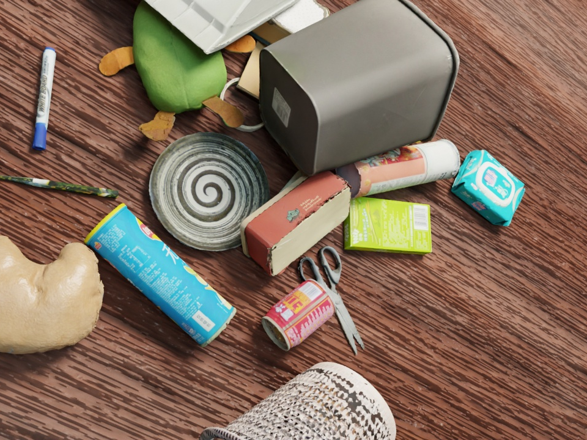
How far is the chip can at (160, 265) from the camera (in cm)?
75.2
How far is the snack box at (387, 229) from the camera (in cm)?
93.2
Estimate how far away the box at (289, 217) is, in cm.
82.5
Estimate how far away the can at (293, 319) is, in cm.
81.9
